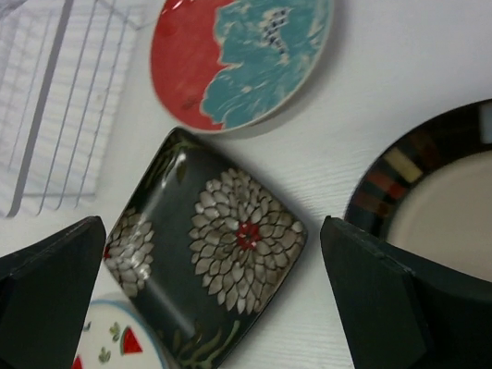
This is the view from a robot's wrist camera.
- Looking at a transparency of this image from its reverse side, is the black plate at pixel x=158, y=302 to the left or right?
- Right.
- Compared with the spot now at the image centre, does the rimmed plate at pixel x=436, y=210 slip out of the picture later or earlier when the camera turns right?
- Later.
